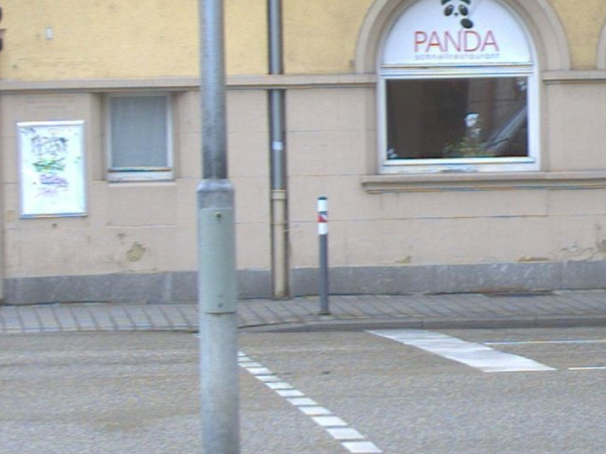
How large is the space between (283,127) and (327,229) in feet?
3.41

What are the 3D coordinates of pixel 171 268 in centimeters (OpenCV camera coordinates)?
(-124, 38, 2837)

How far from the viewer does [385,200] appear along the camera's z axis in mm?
28593

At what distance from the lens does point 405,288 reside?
28629 mm

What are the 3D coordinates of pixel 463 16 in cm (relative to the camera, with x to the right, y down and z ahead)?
(154, -201, 2895)

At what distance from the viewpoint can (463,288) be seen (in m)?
28.7

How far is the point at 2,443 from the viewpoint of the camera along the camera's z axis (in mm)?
15340

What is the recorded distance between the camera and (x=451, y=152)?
3562 cm

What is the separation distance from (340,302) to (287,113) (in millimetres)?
2001

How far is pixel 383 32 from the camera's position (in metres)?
28.5

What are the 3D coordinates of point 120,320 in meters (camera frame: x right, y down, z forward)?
(-1.60, 0.81, 26.40)

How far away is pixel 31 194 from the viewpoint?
2823 centimetres

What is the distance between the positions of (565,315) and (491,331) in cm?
158

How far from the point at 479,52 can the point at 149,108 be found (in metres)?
3.22

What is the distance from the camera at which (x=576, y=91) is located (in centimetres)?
2877

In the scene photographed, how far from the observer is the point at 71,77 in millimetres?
28191
